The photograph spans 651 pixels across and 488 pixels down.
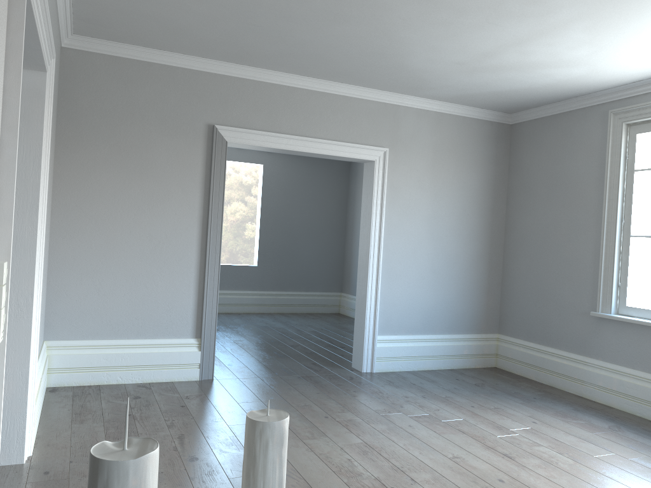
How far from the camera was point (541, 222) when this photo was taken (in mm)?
5675

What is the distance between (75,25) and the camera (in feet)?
13.6

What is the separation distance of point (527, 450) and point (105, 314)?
3.31 meters

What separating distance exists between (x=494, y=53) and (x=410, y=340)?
2.86 metres

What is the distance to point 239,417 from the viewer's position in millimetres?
3936

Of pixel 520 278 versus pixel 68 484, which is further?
pixel 520 278

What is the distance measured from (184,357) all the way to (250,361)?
101 cm

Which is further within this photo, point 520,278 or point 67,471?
point 520,278

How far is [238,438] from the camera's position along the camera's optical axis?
353cm

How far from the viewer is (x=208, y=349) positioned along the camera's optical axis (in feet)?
16.0

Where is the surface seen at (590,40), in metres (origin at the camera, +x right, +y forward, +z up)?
(1.81, 3.84, 1.36)

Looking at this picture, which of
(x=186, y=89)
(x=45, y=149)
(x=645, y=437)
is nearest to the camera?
(x=45, y=149)

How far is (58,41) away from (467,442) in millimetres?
4018

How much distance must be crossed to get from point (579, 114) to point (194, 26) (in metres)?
3.59

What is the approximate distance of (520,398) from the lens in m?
4.87

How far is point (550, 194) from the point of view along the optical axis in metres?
5.59

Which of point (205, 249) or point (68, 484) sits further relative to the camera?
point (205, 249)

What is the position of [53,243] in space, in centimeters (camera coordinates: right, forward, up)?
(-212, 440, -2)

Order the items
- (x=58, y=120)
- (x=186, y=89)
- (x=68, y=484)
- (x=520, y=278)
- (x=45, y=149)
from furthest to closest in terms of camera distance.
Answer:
(x=520, y=278), (x=186, y=89), (x=58, y=120), (x=45, y=149), (x=68, y=484)

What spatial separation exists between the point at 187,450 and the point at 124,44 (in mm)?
3138

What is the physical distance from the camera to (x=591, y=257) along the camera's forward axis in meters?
5.10

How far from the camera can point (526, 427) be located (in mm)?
4079

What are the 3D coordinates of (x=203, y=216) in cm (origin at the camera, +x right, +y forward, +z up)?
(-105, 486, 20)
